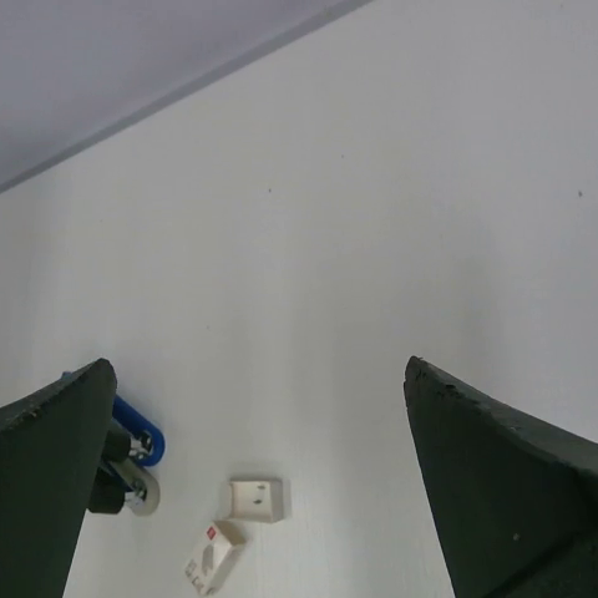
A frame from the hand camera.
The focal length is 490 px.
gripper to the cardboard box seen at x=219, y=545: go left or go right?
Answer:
To reach the cardboard box seen at x=219, y=545, the hand has to go left.
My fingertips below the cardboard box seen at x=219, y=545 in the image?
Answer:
No.
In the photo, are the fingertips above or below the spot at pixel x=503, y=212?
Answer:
The fingertips appear below the spot at pixel x=503, y=212 in the photo.
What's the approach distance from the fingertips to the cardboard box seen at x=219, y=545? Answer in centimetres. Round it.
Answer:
The along-axis distance from the fingertips to the cardboard box seen at x=219, y=545 works out to 2 centimetres.
